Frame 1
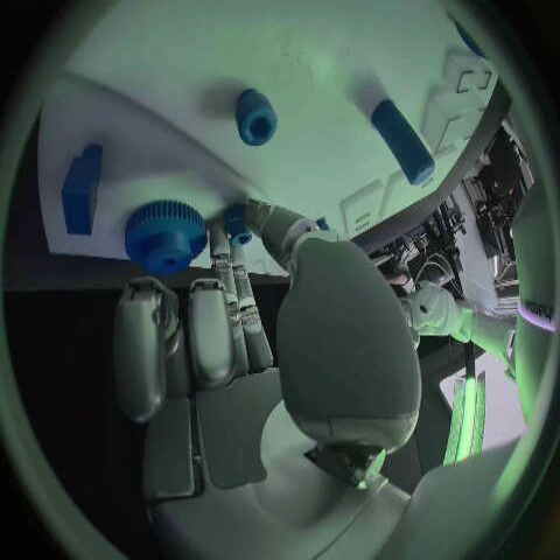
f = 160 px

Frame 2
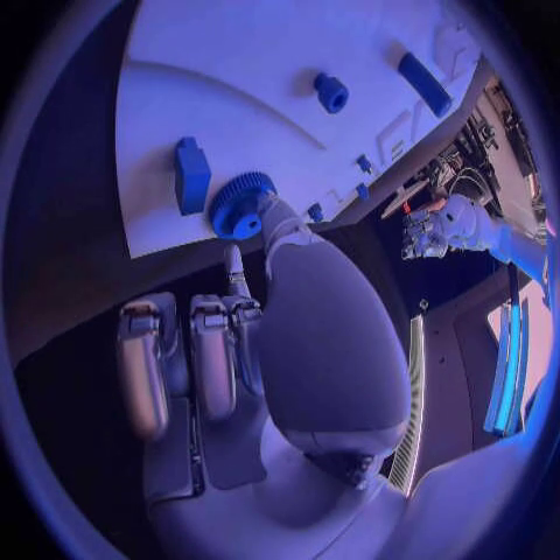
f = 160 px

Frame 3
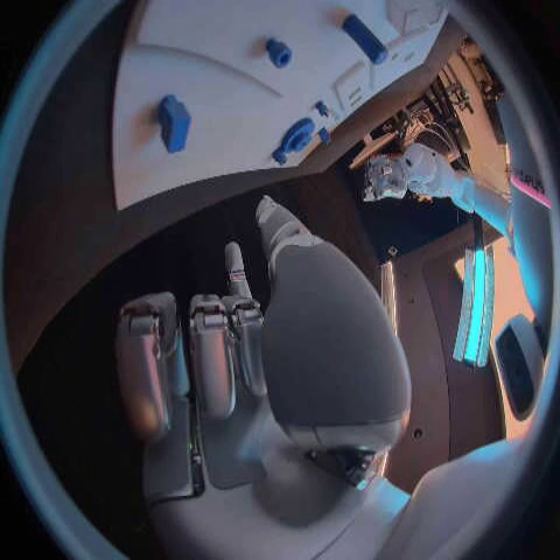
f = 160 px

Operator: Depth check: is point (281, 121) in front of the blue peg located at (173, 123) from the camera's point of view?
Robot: No.
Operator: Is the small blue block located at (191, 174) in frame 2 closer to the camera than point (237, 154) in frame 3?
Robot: Yes.
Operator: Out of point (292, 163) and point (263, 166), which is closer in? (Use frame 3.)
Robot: point (263, 166)
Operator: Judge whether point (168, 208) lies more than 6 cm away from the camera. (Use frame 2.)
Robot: Yes.
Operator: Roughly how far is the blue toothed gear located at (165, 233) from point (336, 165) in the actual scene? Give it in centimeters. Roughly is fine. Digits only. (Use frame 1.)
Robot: 13
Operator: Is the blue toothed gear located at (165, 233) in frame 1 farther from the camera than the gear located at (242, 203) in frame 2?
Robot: No.
